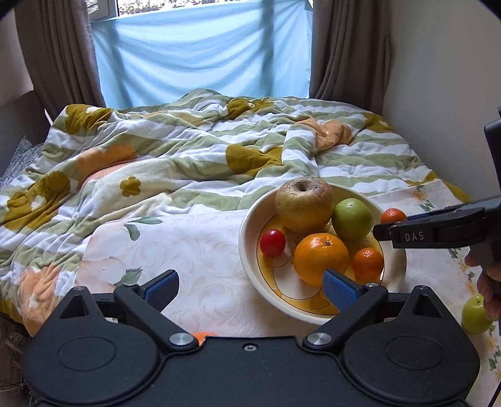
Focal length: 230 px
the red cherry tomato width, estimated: 0.028 m
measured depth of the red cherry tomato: 0.247 m
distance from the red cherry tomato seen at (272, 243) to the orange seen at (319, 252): 0.054 m
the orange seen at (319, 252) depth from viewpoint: 0.213 m
